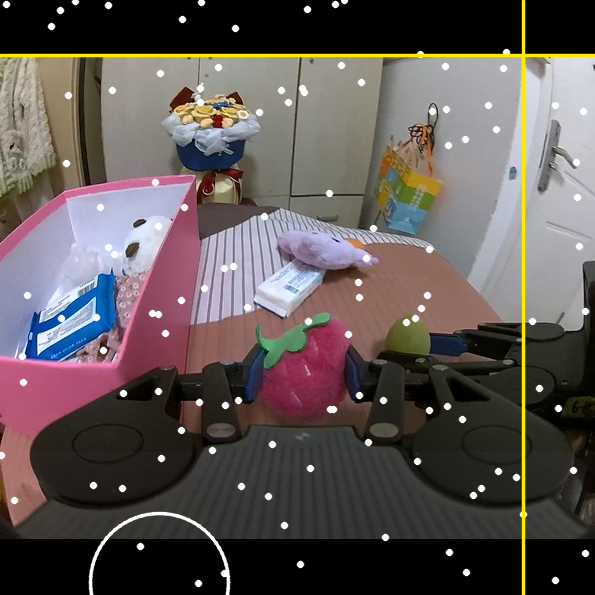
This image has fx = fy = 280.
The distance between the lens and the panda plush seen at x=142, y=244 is 26.2 cm.
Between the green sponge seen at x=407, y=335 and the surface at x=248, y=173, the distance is 92.8 cm.
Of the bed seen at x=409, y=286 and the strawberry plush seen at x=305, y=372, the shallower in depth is the strawberry plush.
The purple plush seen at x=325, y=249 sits 30.0 cm from the camera.
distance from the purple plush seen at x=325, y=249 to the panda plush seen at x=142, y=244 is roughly 20.0 cm
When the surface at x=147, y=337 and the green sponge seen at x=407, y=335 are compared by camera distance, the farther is the green sponge seen at x=407, y=335.
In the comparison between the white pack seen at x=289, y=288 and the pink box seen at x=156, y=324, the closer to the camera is the pink box.
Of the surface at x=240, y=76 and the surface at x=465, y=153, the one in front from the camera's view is the surface at x=465, y=153.
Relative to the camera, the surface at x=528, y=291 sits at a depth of 77.5 cm.
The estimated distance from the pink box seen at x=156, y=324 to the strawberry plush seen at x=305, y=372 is 8.8 cm.
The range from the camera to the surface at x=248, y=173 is 97.0 cm.
